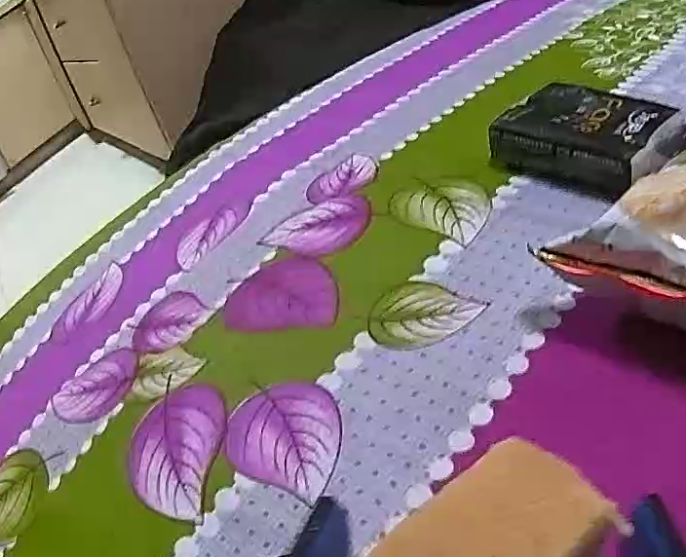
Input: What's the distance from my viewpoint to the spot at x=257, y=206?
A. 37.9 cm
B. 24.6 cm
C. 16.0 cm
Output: B
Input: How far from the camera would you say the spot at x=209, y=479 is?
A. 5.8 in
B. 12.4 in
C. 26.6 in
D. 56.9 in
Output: A
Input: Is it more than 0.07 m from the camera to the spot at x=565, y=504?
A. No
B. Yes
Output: B
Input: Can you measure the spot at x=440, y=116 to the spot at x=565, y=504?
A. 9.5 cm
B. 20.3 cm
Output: B
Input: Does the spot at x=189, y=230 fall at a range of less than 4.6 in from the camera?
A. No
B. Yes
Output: A
